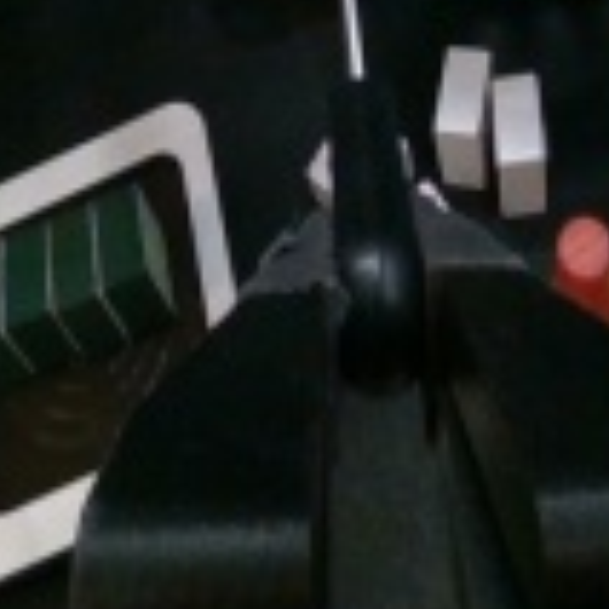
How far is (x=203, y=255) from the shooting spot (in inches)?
16.19

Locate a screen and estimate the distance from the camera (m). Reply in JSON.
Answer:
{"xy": [66, 439], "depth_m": 0.401}

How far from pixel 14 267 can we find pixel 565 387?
0.34m

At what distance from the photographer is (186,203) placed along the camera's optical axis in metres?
0.42

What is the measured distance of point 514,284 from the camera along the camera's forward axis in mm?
108

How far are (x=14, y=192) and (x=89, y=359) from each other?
92mm

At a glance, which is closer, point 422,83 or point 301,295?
point 301,295

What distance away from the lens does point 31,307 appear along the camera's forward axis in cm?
38.4

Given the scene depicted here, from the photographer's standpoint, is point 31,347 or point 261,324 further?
point 31,347

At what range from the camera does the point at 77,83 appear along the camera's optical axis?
507 millimetres

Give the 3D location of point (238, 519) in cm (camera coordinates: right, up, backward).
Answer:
(-0.5, -1.3, -7.8)

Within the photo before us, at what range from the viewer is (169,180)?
17.02 inches

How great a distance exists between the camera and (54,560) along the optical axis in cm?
39.2

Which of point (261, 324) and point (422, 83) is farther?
point (422, 83)

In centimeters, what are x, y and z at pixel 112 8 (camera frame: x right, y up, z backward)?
(-11.4, 13.1, -52.4)

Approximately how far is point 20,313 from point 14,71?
0.596ft

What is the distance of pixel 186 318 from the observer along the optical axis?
1.325ft

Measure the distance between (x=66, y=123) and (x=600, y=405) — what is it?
0.45 meters
